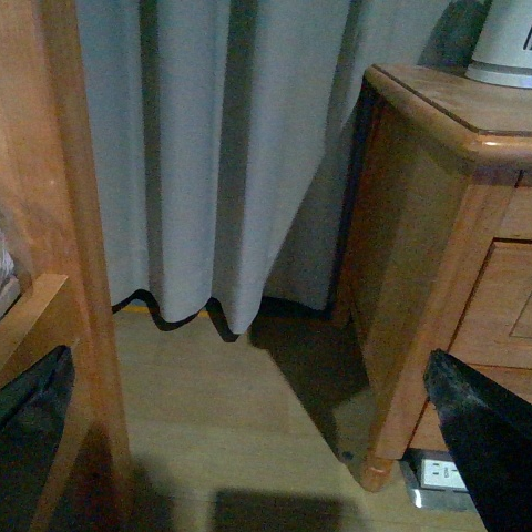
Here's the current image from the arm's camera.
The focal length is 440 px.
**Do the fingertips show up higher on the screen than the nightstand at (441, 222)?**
no

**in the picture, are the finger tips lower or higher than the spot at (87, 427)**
higher

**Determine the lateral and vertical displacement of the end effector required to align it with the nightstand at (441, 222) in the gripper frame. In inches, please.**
right: 8.4, down: 3.9

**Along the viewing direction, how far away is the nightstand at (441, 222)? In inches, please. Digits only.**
16.5

